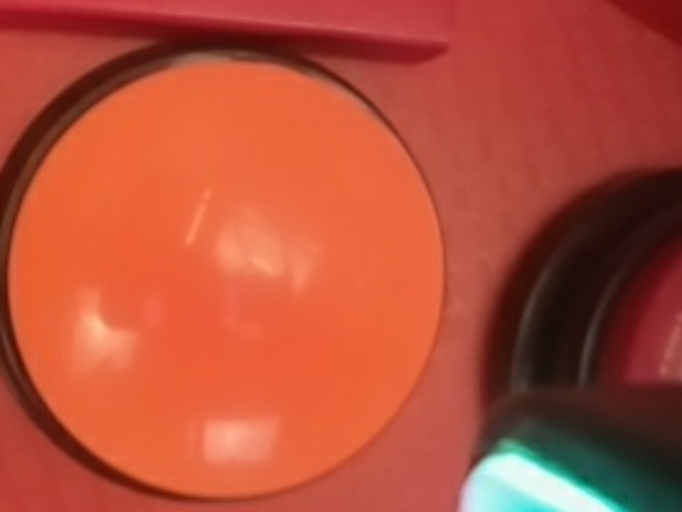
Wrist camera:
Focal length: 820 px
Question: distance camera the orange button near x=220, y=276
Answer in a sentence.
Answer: Its depth is about 0.123 meters.

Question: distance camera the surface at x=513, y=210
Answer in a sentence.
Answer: Its depth is about 0.171 meters.

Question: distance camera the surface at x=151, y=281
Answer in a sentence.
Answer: Its depth is about 0.121 meters.

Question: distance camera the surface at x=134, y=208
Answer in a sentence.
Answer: Its depth is about 0.120 meters.

